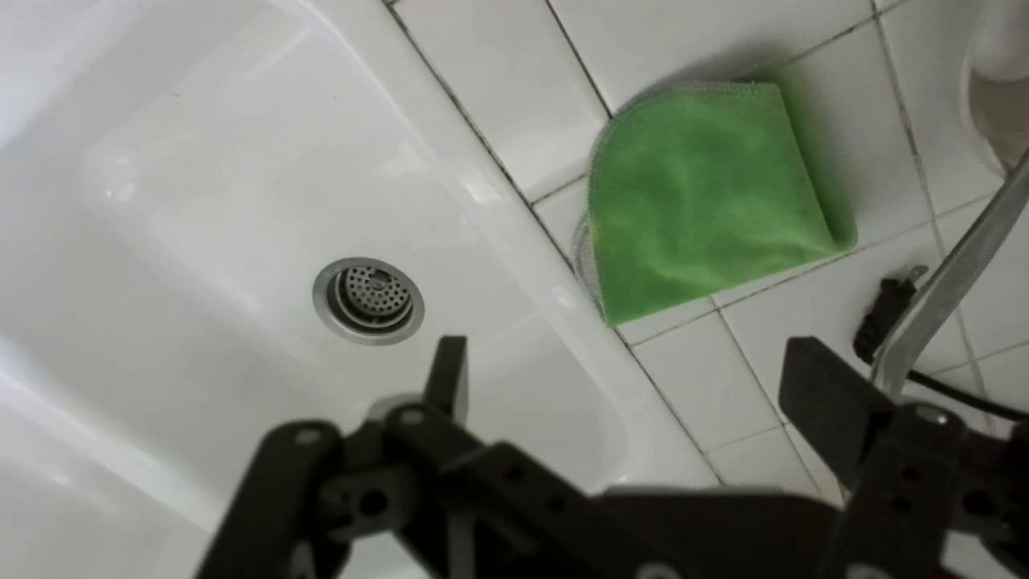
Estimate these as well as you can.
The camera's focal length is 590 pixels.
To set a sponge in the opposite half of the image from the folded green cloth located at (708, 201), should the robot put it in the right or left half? left
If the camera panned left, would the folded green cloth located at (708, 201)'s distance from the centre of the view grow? yes
